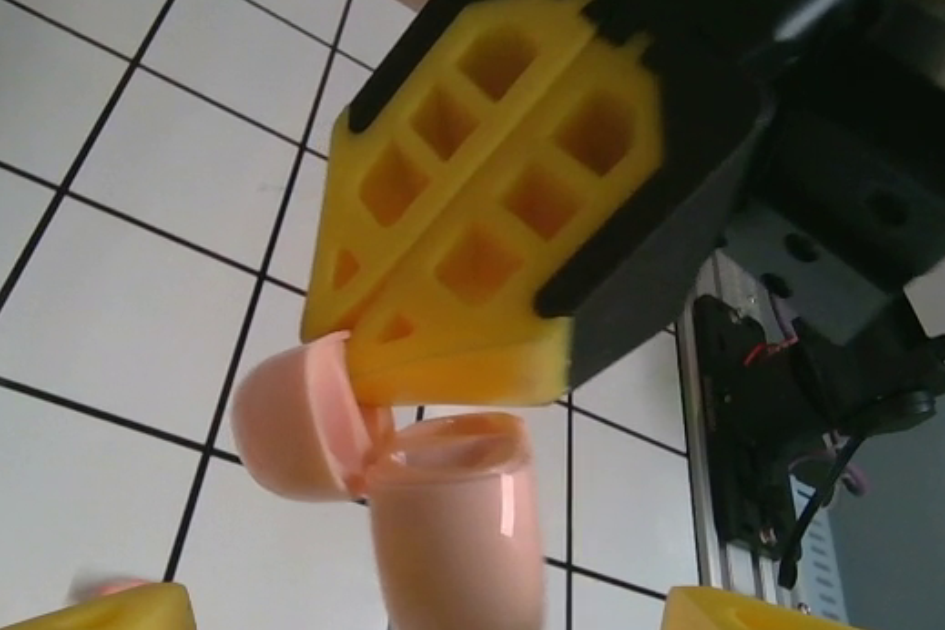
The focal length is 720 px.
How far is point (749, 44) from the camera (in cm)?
8.9
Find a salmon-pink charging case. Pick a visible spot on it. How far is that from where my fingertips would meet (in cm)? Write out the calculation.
Where the fingertips would meet: at (429, 619), depth ≈ 9.4 cm
Salmon-pink charging case: at (448, 485), depth ≈ 8.0 cm
Ahead = object depth − fingertip depth = 8.0 − 9.4 = -1.4 cm
Right of the fingertips ≈ 0.2 cm
Down from the fingertips ≈ -2.0 cm
Distance = √(ahead² + right² + down²) = √((-1.4)² + 0.2² + (-2.0)²) = 2.4 cm
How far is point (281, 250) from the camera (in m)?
0.383
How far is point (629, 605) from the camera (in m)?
0.394
